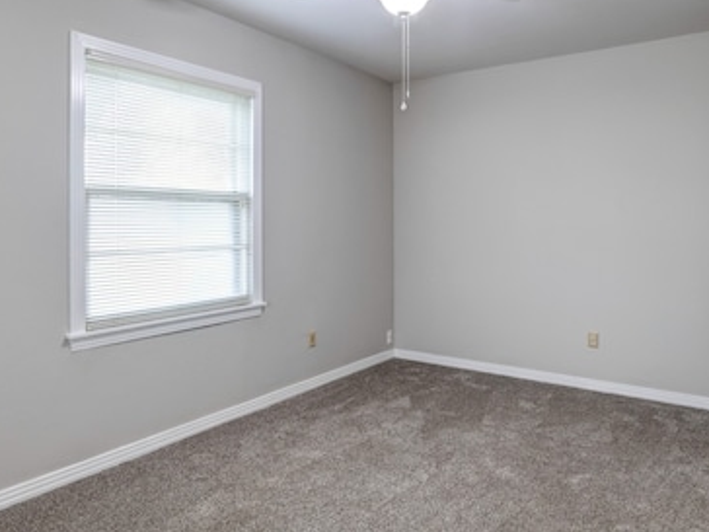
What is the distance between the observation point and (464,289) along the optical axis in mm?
4924

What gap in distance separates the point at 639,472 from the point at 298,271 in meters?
2.44

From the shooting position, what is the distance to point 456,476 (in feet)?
9.56

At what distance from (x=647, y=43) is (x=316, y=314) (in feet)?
10.2

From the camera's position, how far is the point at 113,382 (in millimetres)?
3039

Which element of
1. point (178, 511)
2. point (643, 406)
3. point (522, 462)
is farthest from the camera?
point (643, 406)

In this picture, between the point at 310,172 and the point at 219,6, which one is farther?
the point at 310,172

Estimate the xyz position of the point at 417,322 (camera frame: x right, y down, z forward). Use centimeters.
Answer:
(57, 49, 520)

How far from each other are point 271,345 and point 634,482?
2.30 meters

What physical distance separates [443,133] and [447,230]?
849mm

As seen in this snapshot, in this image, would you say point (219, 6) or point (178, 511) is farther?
point (219, 6)

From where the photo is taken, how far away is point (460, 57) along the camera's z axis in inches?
171

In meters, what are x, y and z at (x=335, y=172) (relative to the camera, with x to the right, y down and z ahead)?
(-0.15, -0.75, 4.52)

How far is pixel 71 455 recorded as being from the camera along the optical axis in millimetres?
2872

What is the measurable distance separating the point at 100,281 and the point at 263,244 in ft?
3.88

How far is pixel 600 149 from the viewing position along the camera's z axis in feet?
13.9

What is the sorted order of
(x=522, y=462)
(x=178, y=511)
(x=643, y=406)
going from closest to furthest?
(x=178, y=511) < (x=522, y=462) < (x=643, y=406)

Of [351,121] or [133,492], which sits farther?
[351,121]

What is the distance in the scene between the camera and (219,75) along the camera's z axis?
11.4 feet

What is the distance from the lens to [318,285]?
4.41 m

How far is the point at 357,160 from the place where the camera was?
4.75m

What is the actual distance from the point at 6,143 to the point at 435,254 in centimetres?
344

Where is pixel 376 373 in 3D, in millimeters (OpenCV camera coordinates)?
(183, 873, 4808)
